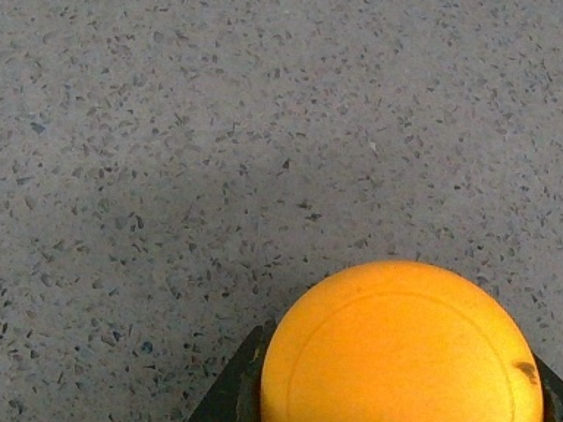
the yellow button at pixel (400, 409) distance to camera:
2.9 in.
the point at (329, 176) distance to camera:
6.9 in.
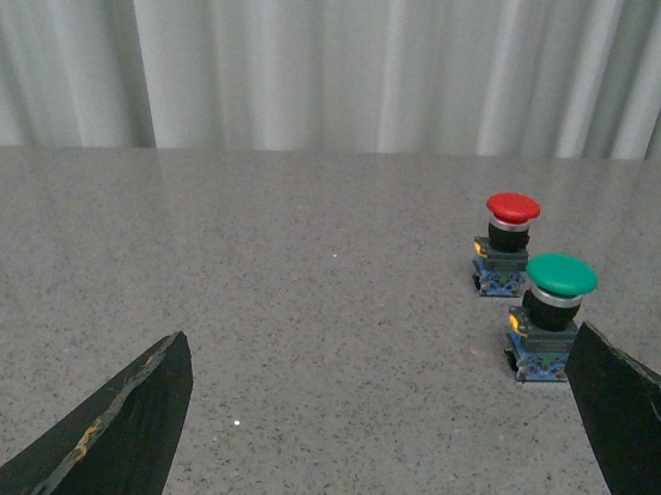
the point at (270, 493) distance to camera:
9.1 in.
the green button at pixel (552, 330) distance to camera:
11.0 in.
